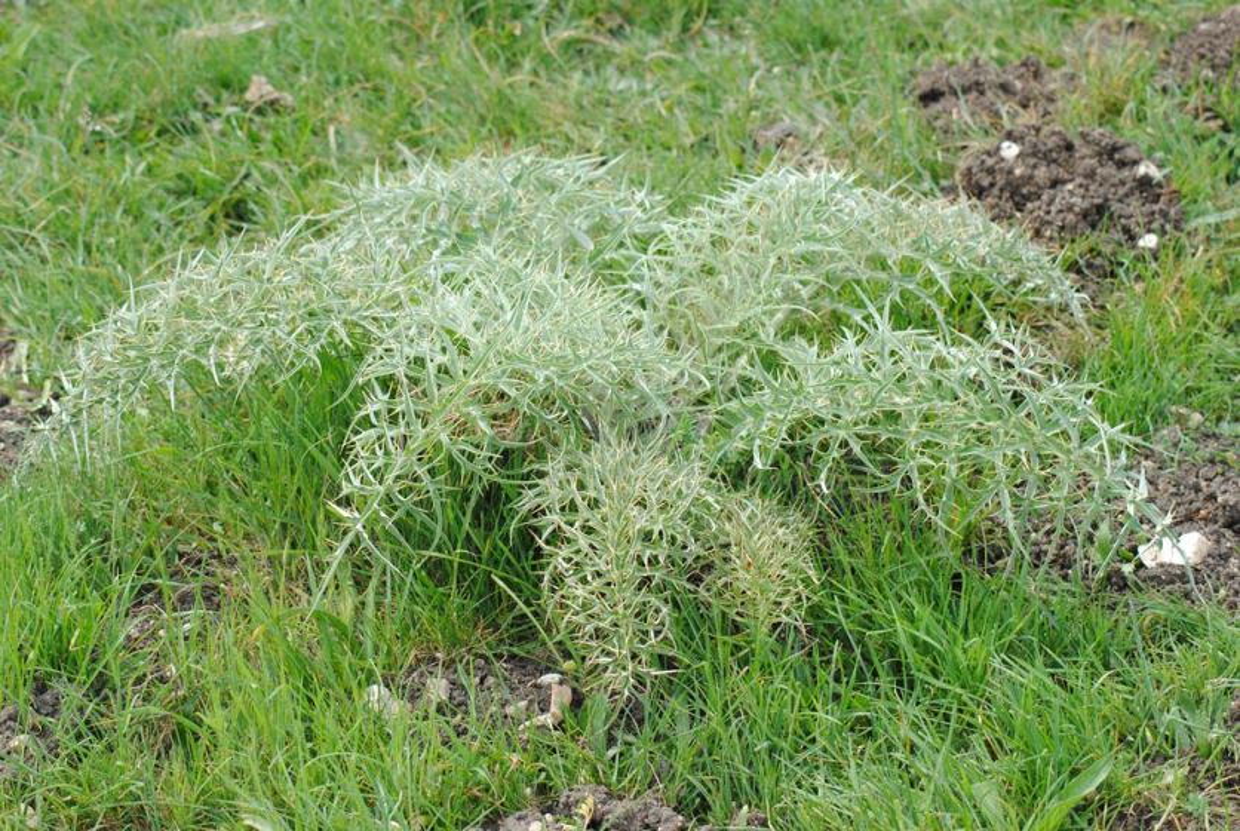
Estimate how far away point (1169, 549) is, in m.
3.307
